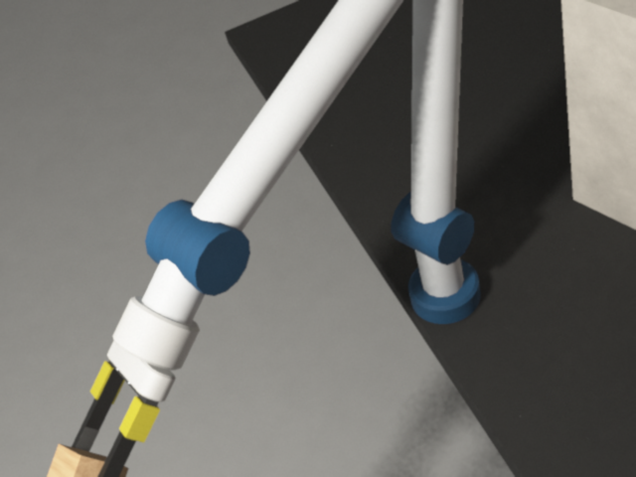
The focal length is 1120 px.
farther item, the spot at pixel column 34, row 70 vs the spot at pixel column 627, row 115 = The spot at pixel column 34, row 70
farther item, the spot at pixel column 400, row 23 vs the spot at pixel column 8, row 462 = The spot at pixel column 8, row 462
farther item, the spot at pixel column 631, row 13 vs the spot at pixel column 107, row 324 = The spot at pixel column 107, row 324
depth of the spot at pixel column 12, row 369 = 2.38 m
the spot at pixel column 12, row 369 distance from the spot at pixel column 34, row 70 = 1.08 m
